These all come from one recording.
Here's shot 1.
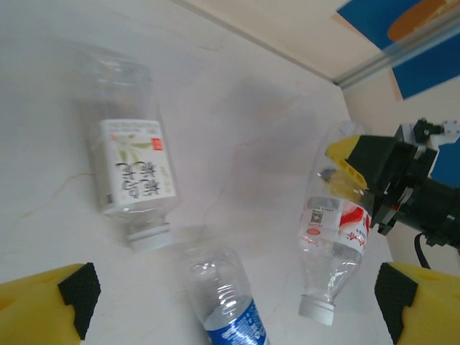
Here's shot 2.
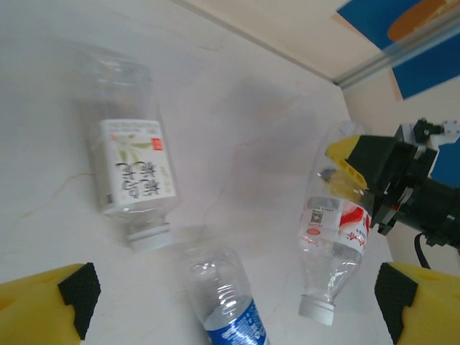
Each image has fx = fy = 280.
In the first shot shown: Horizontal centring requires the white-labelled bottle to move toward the right.
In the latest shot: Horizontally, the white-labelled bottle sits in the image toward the left.
